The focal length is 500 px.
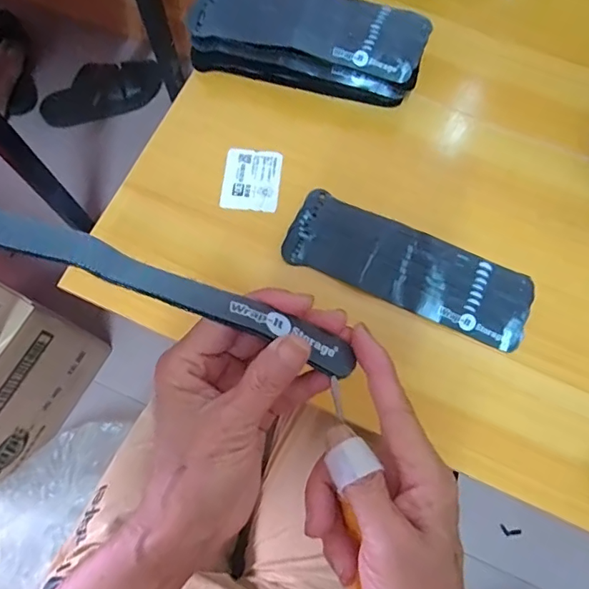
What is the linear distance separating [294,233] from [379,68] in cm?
16.3

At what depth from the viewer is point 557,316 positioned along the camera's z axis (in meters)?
0.43

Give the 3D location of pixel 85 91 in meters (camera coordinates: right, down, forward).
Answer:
(-0.455, -0.441, 1.069)

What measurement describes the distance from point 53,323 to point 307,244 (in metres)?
0.45

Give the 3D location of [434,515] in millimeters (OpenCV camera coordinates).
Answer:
(61, 96, 218)

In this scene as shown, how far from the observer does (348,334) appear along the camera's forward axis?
9.85 inches

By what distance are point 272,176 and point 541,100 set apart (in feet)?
0.89

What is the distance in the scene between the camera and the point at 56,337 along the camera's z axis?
713mm

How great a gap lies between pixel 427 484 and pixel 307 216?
0.812ft

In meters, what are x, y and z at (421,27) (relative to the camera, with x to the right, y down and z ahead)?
(0.113, -0.237, 0.436)

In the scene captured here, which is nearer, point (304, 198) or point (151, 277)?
point (151, 277)

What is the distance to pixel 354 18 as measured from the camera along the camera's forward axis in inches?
16.83

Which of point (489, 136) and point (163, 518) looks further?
point (489, 136)

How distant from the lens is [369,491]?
225 millimetres

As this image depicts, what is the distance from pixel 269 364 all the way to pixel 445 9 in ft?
1.49

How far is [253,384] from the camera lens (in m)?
0.22

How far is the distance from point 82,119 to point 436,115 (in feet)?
2.85

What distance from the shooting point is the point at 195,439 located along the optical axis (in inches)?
8.85

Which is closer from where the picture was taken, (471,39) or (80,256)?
(80,256)

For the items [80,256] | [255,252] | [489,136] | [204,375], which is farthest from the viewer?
[489,136]

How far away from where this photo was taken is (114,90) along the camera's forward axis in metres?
1.01

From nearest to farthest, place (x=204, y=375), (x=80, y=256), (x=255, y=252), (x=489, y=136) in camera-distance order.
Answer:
(x=80, y=256) → (x=204, y=375) → (x=255, y=252) → (x=489, y=136)

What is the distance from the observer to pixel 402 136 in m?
0.46
